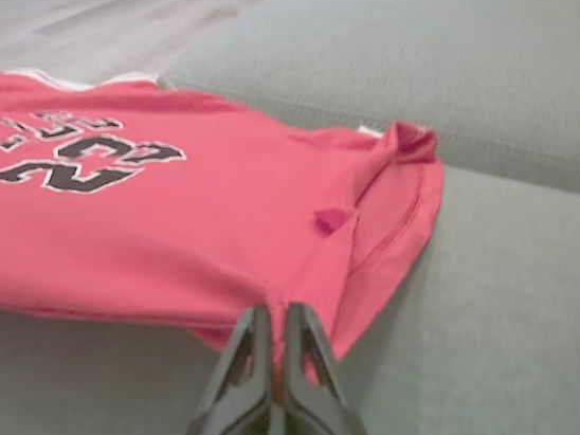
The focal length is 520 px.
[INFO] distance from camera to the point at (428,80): 0.540 m.
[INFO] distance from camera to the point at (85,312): 0.177 m.
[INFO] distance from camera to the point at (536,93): 0.528 m.
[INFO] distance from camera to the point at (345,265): 0.199 m.
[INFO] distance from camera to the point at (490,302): 0.239 m.
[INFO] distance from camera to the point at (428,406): 0.187 m.
